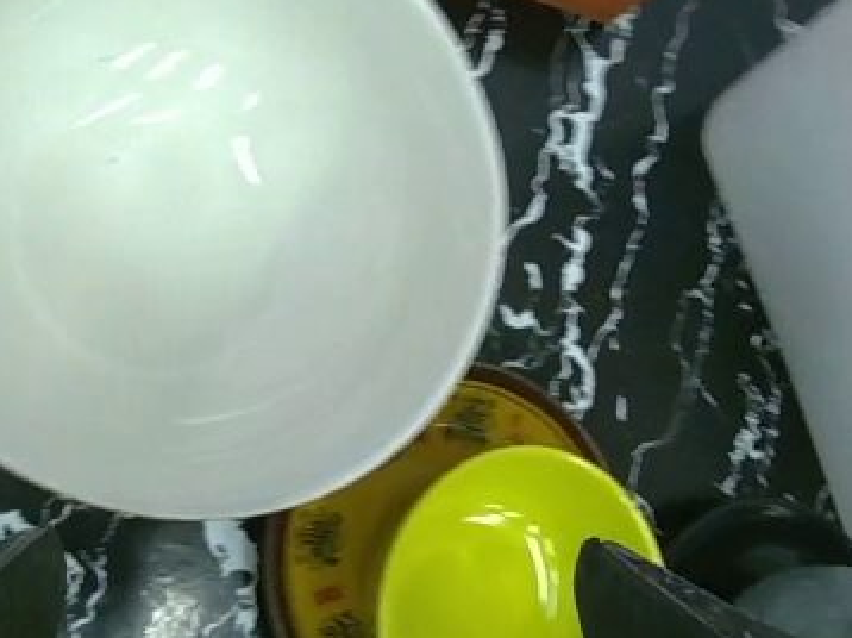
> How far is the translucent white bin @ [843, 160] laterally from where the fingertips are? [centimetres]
Right 18.7 cm
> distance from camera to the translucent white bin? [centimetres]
33.8 cm
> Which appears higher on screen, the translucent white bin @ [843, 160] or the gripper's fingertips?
The translucent white bin @ [843, 160]
